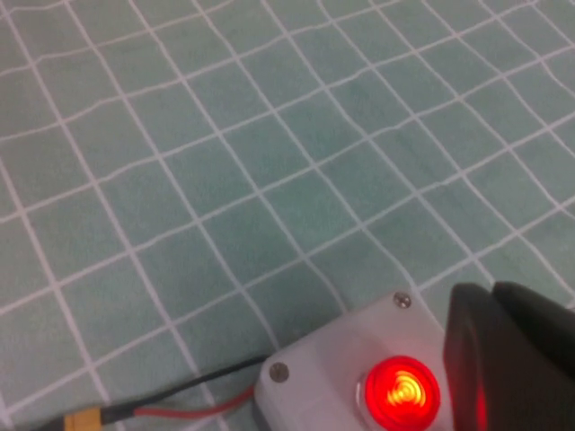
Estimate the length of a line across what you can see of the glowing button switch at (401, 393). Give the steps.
Real size ≈ 2.5 cm
Edge pixels: (364, 393), (439, 393)
Apparent size = 439 − 364 = 75 px
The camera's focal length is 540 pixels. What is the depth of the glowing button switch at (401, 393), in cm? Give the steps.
Depth = focal length × real size ÷ apparent size = 540 × 2.5 ÷ 75 = 18.0 cm
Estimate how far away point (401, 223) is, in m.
0.303
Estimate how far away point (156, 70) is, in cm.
33.9
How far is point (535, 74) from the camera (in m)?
0.376
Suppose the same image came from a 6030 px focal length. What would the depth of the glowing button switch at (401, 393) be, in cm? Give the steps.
Depth = focal length × real size ÷ apparent size = 6030 × 2.5 ÷ 75 = 201.0 cm
